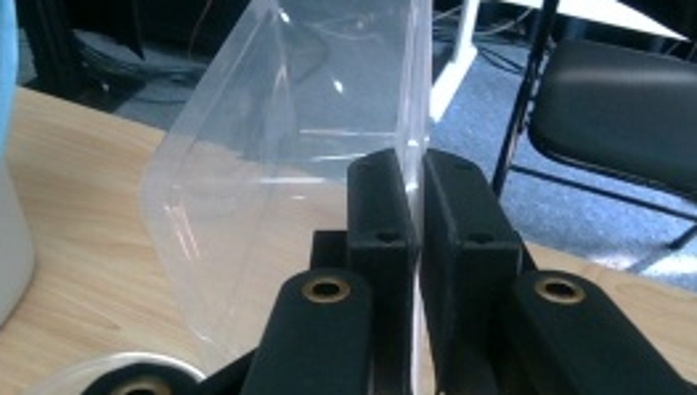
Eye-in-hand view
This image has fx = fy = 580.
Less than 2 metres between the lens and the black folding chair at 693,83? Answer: yes
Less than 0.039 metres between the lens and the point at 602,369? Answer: no
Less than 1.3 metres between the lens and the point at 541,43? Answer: yes
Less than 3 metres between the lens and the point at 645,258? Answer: yes
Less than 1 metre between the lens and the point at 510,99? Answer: no
